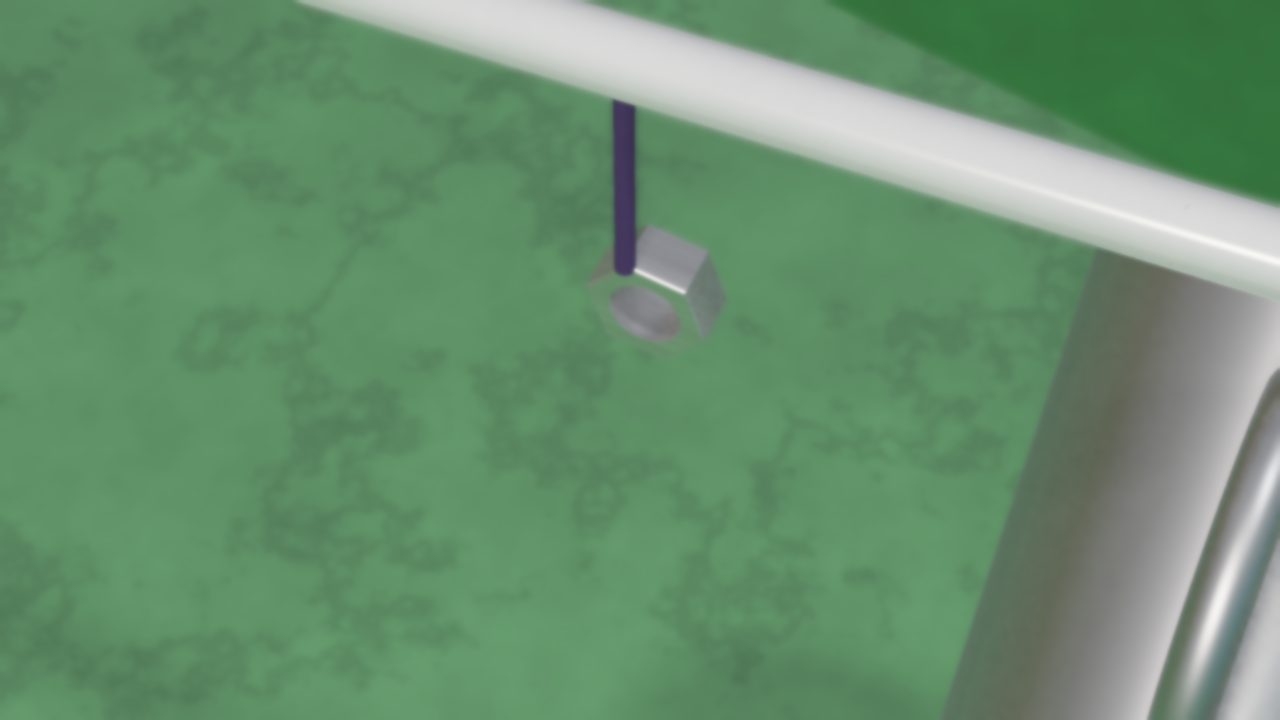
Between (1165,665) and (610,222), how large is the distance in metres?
0.523

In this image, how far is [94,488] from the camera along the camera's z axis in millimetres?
837

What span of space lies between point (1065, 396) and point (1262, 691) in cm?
6.1

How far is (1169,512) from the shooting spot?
43.6 centimetres

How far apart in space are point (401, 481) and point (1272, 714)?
0.443m

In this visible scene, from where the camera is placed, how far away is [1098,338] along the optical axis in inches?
17.87

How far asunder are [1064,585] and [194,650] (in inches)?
15.97

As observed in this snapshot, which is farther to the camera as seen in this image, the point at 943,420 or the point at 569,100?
the point at 569,100

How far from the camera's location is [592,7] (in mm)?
410

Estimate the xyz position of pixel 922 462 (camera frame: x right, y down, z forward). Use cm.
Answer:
(8.8, 3.2, 84.4)

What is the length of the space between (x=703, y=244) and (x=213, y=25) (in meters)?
0.205

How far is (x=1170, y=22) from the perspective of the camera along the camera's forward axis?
1.899 m

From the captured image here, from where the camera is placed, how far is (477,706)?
785 millimetres

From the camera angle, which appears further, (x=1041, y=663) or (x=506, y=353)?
(x=506, y=353)

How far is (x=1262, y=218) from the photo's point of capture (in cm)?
38.0

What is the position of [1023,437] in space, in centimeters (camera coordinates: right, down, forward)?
(12.0, 2.4, 85.0)

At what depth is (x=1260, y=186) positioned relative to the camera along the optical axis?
70.64 inches

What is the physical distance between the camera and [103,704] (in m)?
0.785

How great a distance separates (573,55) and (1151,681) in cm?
13.8

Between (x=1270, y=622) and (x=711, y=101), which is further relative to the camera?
(x=1270, y=622)

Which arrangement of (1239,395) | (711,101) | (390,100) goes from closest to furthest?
(711,101)
(1239,395)
(390,100)

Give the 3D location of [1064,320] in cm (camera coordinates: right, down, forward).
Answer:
(13.8, -1.3, 88.2)

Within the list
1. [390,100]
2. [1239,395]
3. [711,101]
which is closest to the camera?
[711,101]
